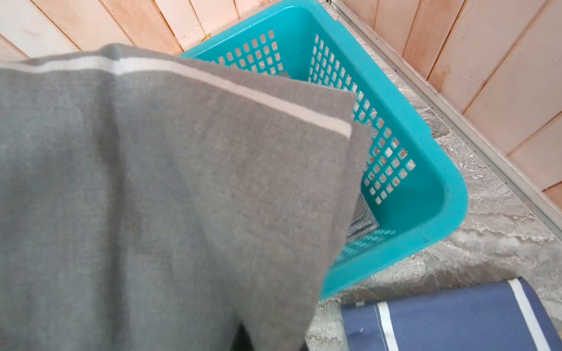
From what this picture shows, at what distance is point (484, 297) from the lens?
231mm

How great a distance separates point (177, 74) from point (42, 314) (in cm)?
9.1

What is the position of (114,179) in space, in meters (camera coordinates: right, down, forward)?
(-0.063, 0.001, 0.095)

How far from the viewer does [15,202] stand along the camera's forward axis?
88 millimetres

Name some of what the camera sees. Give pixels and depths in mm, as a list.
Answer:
- navy cloth [454, 346]: 226 mm

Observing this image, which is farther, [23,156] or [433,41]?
[433,41]

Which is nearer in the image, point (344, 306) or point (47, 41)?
point (344, 306)

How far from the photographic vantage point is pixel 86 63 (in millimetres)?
101

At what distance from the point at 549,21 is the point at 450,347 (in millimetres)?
275

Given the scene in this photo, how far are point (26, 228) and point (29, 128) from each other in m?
0.033

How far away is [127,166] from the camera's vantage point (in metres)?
0.096

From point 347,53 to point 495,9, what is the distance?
0.161 metres

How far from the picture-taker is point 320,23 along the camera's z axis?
0.253m

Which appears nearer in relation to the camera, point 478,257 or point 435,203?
point 435,203

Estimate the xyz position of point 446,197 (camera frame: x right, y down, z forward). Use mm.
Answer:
(113, 14, 180)

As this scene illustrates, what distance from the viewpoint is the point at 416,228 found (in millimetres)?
175

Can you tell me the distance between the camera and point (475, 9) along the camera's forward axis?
27.1 centimetres

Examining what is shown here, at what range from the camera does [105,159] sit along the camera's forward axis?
96mm
